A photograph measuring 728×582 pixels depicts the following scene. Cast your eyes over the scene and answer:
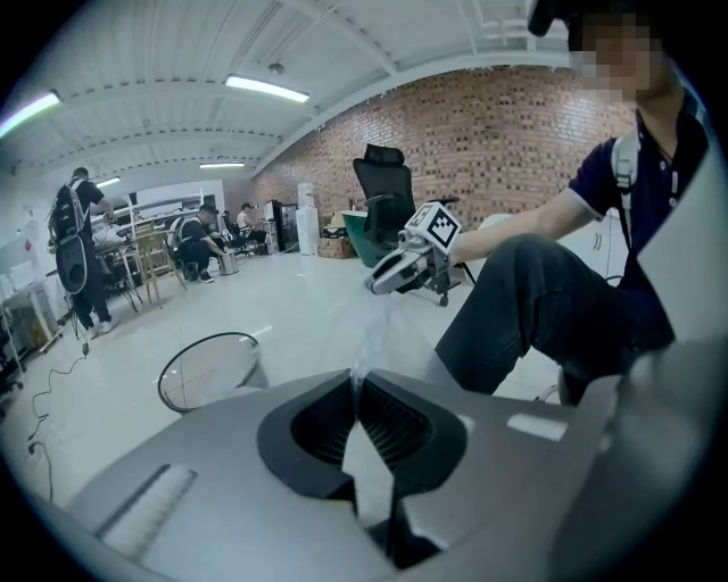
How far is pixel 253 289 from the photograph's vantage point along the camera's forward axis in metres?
1.46

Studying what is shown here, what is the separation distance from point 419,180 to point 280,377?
236.1 centimetres

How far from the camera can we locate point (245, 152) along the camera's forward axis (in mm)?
3489

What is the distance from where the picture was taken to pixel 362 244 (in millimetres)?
1951

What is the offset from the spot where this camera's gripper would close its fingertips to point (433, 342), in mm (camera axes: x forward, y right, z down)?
(597, 324, 187)

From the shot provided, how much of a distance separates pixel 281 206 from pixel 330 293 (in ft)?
10.09

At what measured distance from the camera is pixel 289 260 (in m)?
2.66

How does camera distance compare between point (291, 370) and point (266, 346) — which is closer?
point (291, 370)

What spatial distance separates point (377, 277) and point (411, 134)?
7.986 feet

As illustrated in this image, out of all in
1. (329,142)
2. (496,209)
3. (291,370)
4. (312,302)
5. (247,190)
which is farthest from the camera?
(247,190)

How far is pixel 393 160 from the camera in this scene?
119.0 centimetres

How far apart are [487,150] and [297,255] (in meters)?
3.27

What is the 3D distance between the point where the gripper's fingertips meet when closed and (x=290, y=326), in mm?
859

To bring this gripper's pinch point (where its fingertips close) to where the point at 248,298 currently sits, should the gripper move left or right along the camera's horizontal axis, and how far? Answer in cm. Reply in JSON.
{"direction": "left", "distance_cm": 91.4}

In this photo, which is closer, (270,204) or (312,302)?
(312,302)

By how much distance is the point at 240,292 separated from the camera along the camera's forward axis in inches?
55.07

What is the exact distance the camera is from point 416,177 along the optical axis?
1869 millimetres

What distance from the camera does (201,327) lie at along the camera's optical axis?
0.84 meters

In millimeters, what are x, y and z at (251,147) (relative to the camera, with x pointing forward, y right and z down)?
(3294, -2797, -3711)

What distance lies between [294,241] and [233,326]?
120.00 inches

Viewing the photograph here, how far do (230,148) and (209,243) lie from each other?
3.39 m

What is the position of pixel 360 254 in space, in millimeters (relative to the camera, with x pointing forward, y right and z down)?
(2031, 12, -415)

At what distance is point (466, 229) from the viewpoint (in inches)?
67.91

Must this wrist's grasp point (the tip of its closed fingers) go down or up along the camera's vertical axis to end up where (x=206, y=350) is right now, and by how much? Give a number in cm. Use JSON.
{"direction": "down", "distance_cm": 10.4}

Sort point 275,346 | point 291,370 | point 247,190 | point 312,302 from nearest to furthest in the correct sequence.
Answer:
point 291,370, point 275,346, point 312,302, point 247,190

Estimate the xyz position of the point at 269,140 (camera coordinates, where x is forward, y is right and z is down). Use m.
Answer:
(3.149, -2.209, -3.655)

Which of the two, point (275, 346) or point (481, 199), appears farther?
point (481, 199)
